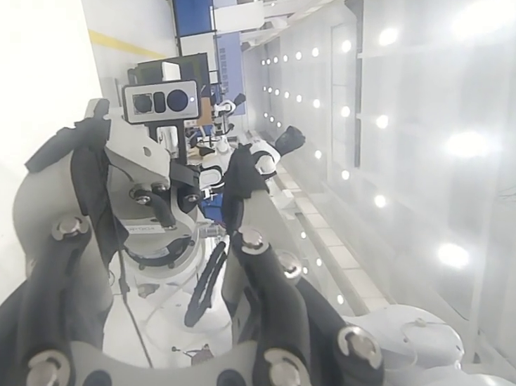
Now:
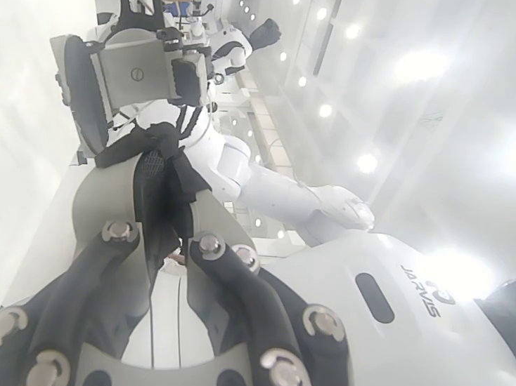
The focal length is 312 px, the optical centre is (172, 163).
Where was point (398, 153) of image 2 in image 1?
[487, 240]
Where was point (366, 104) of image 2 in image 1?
[425, 190]
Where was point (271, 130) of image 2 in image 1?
[325, 229]
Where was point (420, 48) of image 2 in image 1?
[462, 127]
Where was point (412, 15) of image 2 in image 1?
[439, 98]
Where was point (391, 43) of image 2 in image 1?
[428, 126]
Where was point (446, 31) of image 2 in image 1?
[483, 107]
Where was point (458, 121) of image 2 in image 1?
out of view
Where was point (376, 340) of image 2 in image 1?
out of view
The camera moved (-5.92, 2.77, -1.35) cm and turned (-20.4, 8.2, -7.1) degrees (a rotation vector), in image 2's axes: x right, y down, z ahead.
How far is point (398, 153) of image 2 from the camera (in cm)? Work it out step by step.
Same point in image 1: (487, 240)
Lens distortion: small
Without the rotation = (487, 240) rotated by (20.4, -8.2, 7.1) degrees = (395, 155)
Parallax in x = 395 - 398 = -3 px, too small to triangulate
Depth ≈ 432.7 cm
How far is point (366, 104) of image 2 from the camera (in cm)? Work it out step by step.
Same point in image 1: (425, 190)
Lens distortion: small
Without the rotation = (425, 190) rotated by (20.4, -8.2, 7.1) degrees = (363, 106)
Parallax in x = 363 - 366 = -3 px, too small to triangulate
Depth ≈ 474.3 cm
